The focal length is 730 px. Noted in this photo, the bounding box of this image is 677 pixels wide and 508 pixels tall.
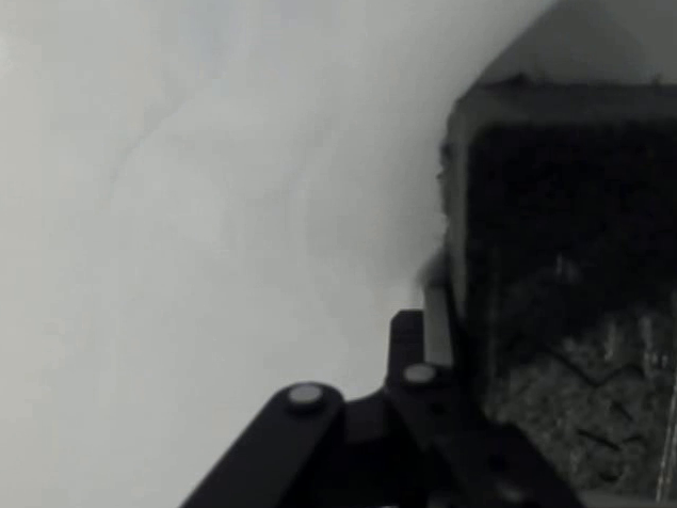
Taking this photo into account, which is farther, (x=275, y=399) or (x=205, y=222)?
(x=205, y=222)

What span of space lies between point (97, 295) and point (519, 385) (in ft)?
0.275

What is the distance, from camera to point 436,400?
0.117 m

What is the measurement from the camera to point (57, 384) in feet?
0.514

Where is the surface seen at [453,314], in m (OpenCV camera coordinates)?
(0.024, 0.012, 0.148)

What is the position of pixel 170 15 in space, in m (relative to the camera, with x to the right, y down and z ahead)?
(-0.028, -0.040, 0.127)

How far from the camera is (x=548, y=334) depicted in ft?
0.428

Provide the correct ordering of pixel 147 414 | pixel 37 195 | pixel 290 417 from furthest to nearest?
pixel 147 414
pixel 37 195
pixel 290 417

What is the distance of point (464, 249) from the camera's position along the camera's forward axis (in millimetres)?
128

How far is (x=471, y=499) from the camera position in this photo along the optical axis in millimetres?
89

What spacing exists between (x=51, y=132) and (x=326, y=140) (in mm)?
48

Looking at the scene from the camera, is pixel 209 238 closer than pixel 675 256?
No

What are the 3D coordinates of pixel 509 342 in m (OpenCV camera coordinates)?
(0.031, 0.016, 0.131)

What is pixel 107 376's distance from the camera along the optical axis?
15.8 centimetres

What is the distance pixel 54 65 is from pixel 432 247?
78mm

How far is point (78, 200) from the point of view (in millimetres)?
140

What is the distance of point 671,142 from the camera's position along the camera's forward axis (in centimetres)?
11.7

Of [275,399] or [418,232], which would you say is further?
[418,232]

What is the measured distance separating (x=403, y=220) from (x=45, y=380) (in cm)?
7.9

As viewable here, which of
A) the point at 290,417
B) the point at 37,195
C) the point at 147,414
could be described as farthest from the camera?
the point at 147,414

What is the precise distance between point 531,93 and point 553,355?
0.161 feet

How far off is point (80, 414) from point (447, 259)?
8.4cm

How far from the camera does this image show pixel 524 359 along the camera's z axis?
0.132 m
